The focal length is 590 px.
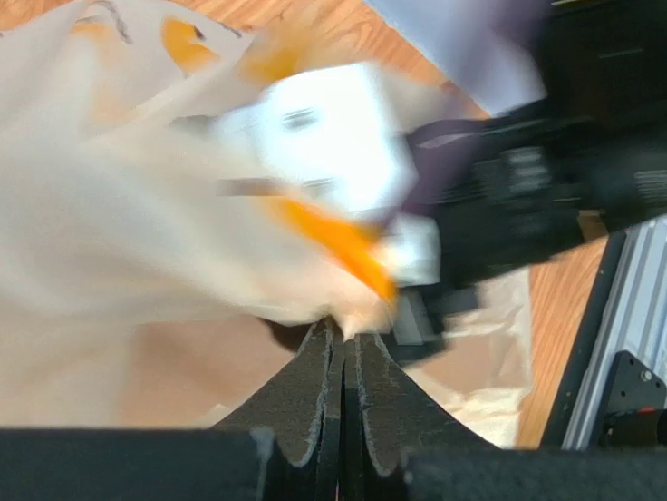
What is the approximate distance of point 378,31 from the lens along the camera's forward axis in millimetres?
628

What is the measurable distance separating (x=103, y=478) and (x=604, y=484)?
0.03 metres

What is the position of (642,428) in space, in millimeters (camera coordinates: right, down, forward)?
(277, 160, 517)

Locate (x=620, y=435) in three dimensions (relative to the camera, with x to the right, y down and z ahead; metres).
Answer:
(0.266, 0.171, 0.536)

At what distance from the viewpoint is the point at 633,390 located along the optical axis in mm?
588

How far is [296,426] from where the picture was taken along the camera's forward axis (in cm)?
7.8

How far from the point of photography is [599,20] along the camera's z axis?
146 mm

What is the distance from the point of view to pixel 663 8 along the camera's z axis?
14.2cm

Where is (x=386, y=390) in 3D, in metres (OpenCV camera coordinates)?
(0.008, 0.022, 0.093)

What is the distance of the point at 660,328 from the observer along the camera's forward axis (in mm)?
648

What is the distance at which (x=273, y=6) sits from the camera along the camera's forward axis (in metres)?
0.57

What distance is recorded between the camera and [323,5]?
608 millimetres

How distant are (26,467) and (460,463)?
0.079 feet

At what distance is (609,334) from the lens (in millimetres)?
611
